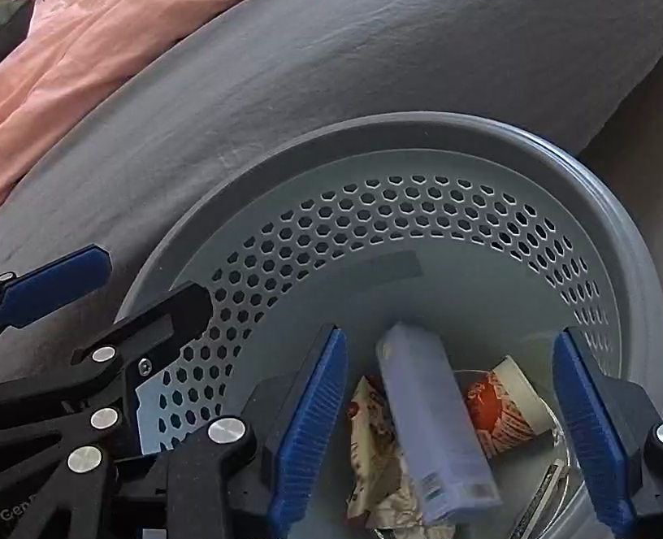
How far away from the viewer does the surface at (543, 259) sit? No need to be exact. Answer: 10 inches or so.
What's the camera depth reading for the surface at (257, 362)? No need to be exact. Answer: The surface at (257, 362) sits about 13 inches away.
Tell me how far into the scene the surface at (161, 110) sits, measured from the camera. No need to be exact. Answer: About 14 inches.
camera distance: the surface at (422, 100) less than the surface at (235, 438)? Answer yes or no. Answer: No.
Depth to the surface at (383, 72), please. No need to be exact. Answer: About 14 inches.
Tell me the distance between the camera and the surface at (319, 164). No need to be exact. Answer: Somewhere near 11 inches.
